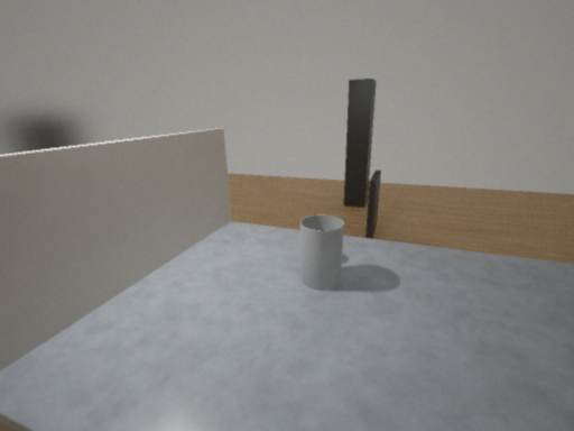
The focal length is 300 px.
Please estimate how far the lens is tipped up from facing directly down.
70°
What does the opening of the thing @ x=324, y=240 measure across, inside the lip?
4.9 inches
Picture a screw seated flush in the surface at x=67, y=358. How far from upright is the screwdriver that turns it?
0°
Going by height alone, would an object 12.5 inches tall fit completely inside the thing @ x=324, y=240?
no
